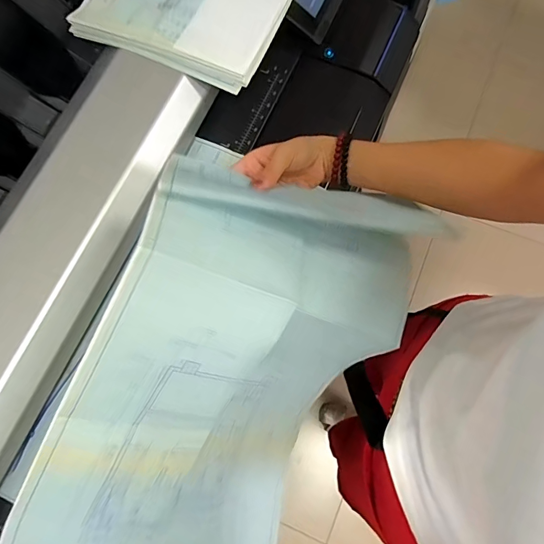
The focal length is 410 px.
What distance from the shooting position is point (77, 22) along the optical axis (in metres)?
0.629

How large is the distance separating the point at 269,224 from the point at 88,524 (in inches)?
13.97

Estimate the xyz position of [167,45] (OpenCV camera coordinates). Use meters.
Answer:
(-0.152, -0.331, 0.590)

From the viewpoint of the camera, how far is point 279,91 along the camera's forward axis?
68.7cm

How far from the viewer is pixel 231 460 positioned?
50.5 centimetres

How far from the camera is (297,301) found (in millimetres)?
378

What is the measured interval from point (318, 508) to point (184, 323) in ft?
4.128

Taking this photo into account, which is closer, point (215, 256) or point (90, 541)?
point (215, 256)

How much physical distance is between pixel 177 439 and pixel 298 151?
337 mm

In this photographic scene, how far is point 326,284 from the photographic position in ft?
1.354

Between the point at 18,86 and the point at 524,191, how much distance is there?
2.397ft

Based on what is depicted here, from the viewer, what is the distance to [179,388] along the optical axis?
0.391 meters

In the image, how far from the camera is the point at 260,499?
53.1 centimetres

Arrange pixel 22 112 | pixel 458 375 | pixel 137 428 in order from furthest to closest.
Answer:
pixel 22 112 → pixel 137 428 → pixel 458 375

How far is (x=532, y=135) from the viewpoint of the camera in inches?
72.58

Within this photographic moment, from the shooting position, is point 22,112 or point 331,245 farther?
point 22,112

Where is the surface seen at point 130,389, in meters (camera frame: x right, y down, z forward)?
(-0.125, 0.103, 0.377)

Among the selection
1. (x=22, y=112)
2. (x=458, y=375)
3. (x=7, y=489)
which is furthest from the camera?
(x=22, y=112)

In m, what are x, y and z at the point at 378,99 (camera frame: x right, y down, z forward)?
(0.184, -0.297, 0.681)

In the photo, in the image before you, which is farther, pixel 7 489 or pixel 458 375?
pixel 7 489

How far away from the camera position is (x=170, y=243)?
12.83 inches

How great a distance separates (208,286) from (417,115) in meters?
1.970

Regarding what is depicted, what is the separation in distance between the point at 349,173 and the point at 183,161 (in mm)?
191
